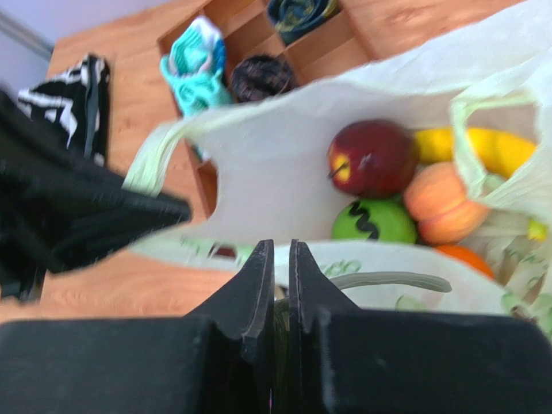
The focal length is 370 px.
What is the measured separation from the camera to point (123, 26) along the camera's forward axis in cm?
71.7

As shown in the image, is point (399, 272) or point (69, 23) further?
point (69, 23)

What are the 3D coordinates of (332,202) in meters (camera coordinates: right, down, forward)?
(0.054, -0.004, 0.358)

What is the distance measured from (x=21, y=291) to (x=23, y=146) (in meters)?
0.08

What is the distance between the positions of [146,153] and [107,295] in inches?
16.26

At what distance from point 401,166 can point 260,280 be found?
249 millimetres

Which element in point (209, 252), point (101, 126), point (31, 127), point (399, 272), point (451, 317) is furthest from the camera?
point (101, 126)

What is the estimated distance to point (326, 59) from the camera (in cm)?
48.6

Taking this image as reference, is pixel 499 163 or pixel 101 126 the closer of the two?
pixel 499 163

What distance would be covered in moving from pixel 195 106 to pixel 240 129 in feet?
0.69

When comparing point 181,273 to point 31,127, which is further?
point 181,273

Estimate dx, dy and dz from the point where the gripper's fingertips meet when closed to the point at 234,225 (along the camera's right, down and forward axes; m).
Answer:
(-0.034, -0.002, 0.151)

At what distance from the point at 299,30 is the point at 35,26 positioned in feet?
2.15

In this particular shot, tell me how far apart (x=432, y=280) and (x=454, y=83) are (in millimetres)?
134

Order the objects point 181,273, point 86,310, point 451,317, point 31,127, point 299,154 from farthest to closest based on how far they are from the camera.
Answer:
point 86,310, point 181,273, point 299,154, point 31,127, point 451,317

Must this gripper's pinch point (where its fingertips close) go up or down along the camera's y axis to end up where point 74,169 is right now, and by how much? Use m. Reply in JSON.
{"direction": "up", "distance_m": 0.037}

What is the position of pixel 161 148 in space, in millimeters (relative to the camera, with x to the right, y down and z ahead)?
(-67, -34, 217)

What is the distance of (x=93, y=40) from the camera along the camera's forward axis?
2.463 feet

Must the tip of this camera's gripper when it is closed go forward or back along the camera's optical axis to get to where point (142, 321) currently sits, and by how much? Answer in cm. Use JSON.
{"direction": "back", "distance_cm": 11.5}

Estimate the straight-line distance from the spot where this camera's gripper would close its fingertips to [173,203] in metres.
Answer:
0.10

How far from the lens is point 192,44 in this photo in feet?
1.61

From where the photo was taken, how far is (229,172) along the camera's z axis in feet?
0.93

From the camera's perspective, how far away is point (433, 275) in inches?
8.97

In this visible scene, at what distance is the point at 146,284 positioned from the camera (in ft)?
1.72

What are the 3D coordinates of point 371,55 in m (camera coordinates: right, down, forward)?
(0.109, -0.172, 0.417)

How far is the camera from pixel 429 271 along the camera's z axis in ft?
0.76

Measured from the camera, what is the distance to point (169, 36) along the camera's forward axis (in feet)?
1.90
